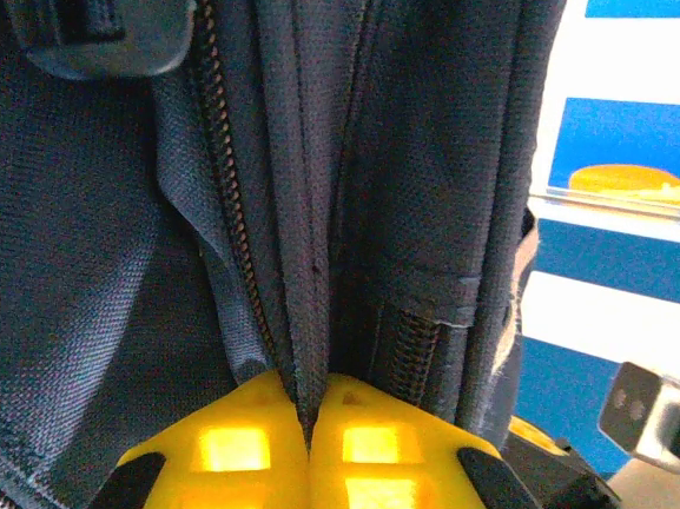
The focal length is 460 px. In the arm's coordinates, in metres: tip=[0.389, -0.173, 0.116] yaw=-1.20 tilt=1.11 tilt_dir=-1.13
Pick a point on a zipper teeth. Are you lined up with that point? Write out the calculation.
Zipper teeth: at (210, 75)
Going straight down, the gripper lands at: (200, 359)
Offset right in the picture ≈ -0.009 m (as if seen from straight overhead; perspective puts the point's pixel right of the landing spot)
Offset up in the picture ≈ 0.063 m
Picture right, in the arm's axes = (cos(yaw), sin(yaw)) = (cos(-1.20), sin(-1.20)) = (0.362, -0.932)
Picture up, in the arm's axes = (-sin(yaw), cos(yaw)) = (0.932, 0.362)
Move = offset right · picture right + offset up · picture up = -0.009 · (0.362, -0.932) + 0.063 · (0.932, 0.362) = (0.055, 0.031) m
New position = tip + move = (0.389, -0.173) + (0.055, 0.031) = (0.444, -0.142) m
Distance to move = √(0.055² + 0.031²) = 0.063 m
Lined up (within 0.02 m)? 0.063 ≥ 0.02, so no
